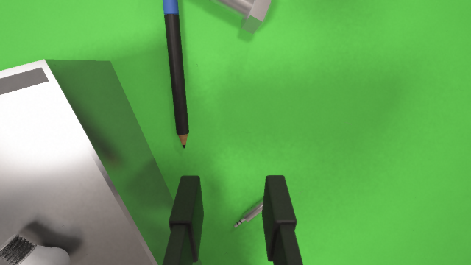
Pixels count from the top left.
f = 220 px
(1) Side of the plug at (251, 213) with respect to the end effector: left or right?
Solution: right
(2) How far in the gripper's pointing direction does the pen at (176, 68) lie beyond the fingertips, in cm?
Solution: 10.1
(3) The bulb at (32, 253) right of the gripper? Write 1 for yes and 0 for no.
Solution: 0
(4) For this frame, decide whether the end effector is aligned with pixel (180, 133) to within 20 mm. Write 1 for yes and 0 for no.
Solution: 0
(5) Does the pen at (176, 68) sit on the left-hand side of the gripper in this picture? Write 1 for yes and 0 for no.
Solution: 1
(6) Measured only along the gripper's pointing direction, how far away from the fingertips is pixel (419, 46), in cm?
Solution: 16.5
